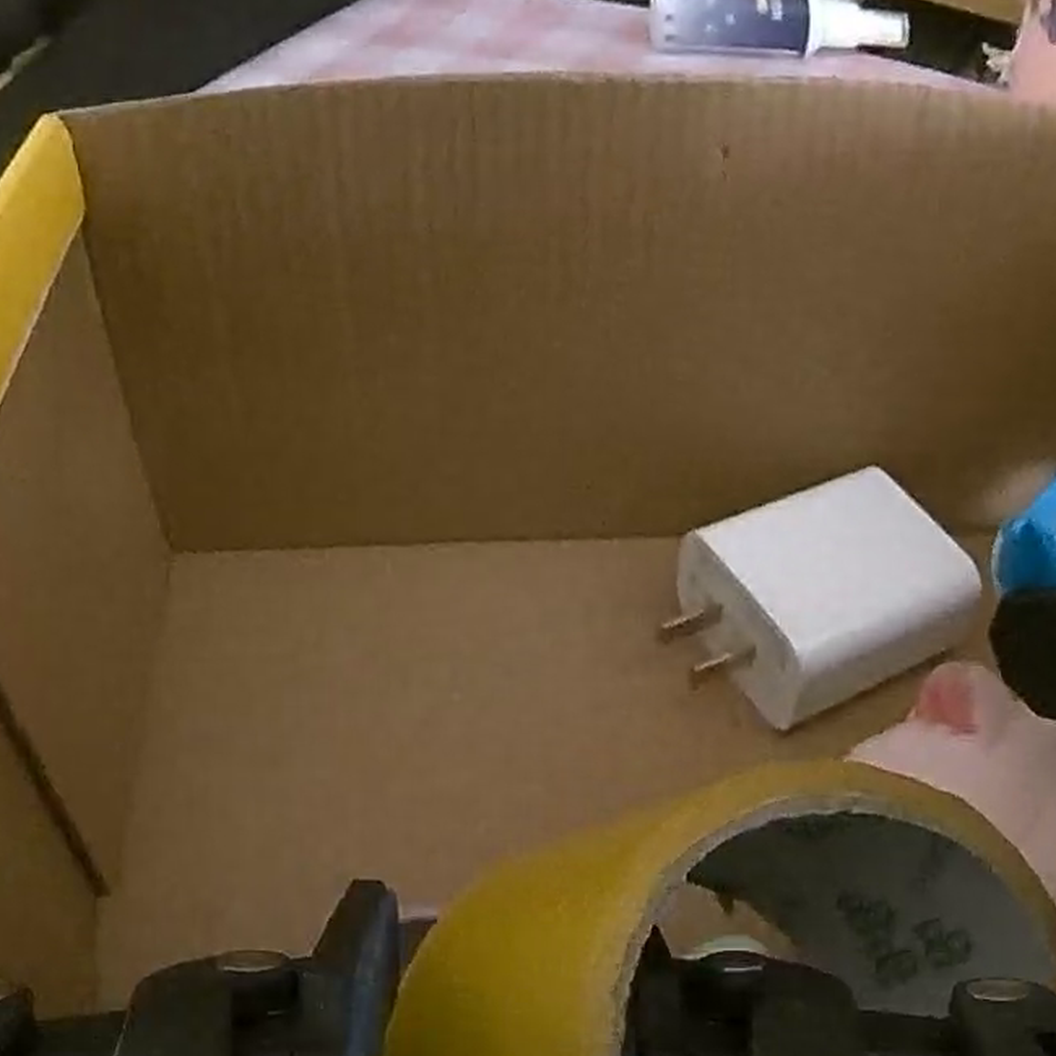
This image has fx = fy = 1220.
[request] If I put my fingers on the right side of the small bottle located at (748, 15), from the camera's view, are they between the small bottle located at (748, 15) and the yellow tape roll located at (585, 926)?
[reply] No.
[request] A box must be placed so both the yellow tape roll located at (585, 926) and the white charger located at (832, 584) are to its left in the image. Which one should it sit just beside, the yellow tape roll located at (585, 926) or the white charger located at (832, 584)?
[reply] The white charger.
